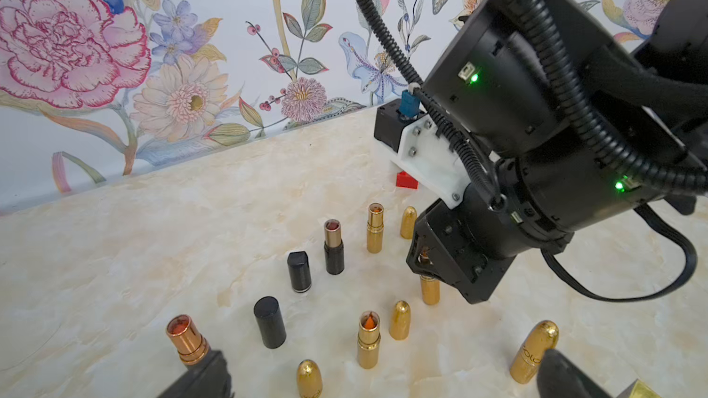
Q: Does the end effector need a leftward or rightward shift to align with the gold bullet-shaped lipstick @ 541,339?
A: right
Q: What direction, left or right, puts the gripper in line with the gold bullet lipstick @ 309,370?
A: left
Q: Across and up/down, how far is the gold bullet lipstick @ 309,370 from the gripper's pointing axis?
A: left 5.7 cm / down 13.4 cm
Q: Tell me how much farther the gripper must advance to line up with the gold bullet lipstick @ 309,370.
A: 9.4 cm
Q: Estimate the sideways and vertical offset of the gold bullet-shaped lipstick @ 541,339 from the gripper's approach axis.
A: right 11.9 cm / down 11.6 cm
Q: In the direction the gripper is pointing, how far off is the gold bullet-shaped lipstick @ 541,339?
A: 10.4 cm
